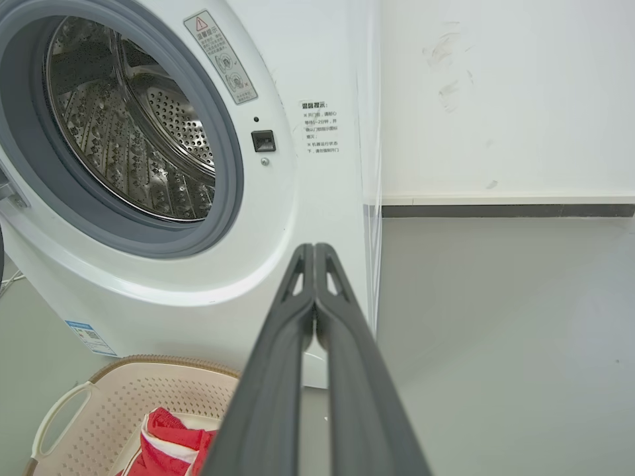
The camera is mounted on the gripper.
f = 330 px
depth check: the spot at 459,43 vs the spot at 101,373, which is farther
spot at 459,43
Estimate how far from the lens the clothes at 170,443 is. Answer in millimetres. No need to be exact.
470
Depth check: which is nearer the camera, the spot at 600,365 or the spot at 220,138?
spot at 220,138
For this image, determine the depth of the basket at 106,403. Answer in millimetres. No need to be exact.
532
Measured from the camera, is the spot at 491,17 farther than the spot at 1,192?
Yes
What's the distance to the spot at 534,361 from the camera position in millimetres? No need to be exact.
612
How far from the clothes at 170,443 is the basket at 106,403 in millimetres? No need to be exact.
155
